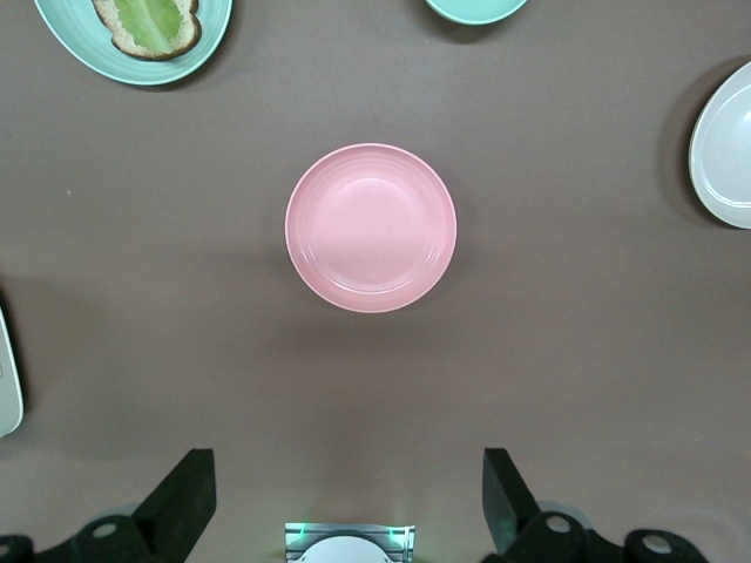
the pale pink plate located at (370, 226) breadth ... 198 millimeters.
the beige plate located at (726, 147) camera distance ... 518 millimeters.
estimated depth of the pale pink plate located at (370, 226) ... 548 millimeters.
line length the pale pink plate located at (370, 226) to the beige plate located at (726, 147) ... 421 millimeters.
